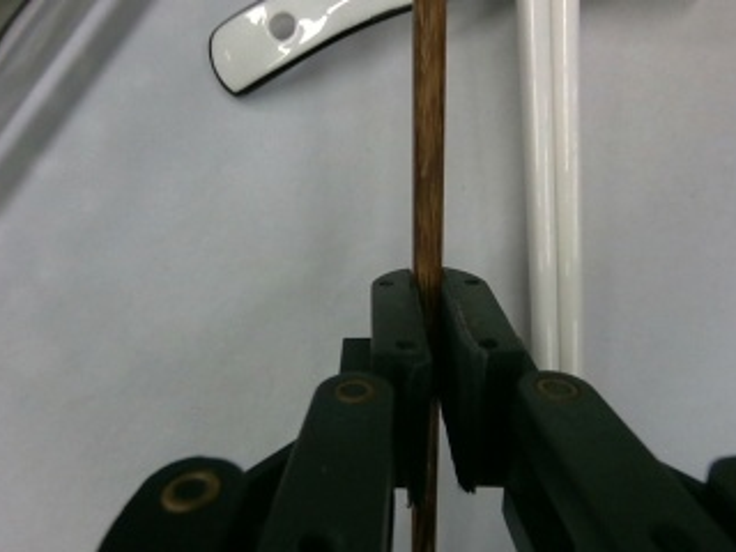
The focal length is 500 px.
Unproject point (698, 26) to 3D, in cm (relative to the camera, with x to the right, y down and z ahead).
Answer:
(8.7, -6.6, 12.7)

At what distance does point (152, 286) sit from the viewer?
126mm

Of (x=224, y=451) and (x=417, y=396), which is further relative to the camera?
(x=224, y=451)

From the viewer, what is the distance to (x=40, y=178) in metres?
0.125

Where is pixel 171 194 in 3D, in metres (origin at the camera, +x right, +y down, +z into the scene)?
(-0.049, -0.020, 0.126)

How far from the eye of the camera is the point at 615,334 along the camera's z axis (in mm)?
127

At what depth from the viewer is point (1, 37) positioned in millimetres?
122

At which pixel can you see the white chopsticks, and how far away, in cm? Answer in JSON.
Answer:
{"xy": [548, 173], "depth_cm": 12.2}

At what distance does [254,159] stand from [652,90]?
0.104m

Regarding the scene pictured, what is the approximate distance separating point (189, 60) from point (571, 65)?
9.3cm

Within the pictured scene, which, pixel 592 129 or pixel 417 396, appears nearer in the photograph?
pixel 417 396

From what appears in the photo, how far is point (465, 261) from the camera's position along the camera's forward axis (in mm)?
127

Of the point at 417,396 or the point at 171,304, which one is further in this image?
the point at 171,304

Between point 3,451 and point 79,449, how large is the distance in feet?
0.060

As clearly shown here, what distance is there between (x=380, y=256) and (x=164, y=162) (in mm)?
59

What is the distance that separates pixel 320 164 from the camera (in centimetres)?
12.6

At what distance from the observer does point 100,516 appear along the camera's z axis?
0.126 m

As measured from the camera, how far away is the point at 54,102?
0.411 ft

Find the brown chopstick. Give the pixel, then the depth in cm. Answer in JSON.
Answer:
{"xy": [426, 139], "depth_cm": 8.3}
